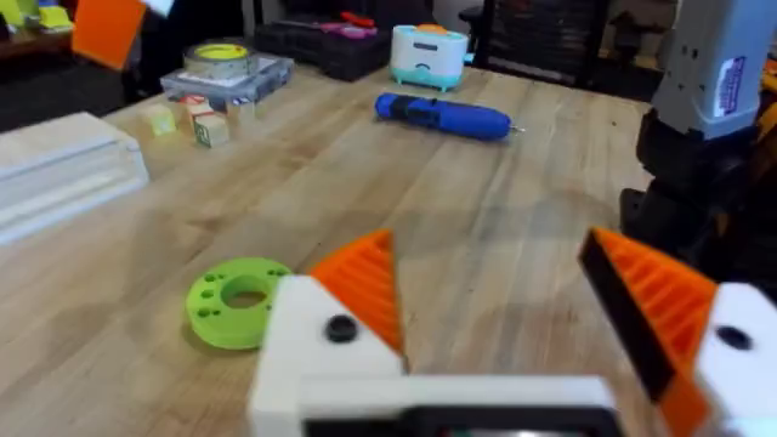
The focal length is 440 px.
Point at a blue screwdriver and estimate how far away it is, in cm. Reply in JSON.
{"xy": [443, 115], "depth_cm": 64.9}
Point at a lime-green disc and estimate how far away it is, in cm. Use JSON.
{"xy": [237, 301], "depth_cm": 37.2}
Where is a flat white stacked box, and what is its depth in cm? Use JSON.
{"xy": [61, 170], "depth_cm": 45.3}
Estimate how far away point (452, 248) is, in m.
0.455
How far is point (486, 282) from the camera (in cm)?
41.9
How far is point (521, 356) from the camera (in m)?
0.353
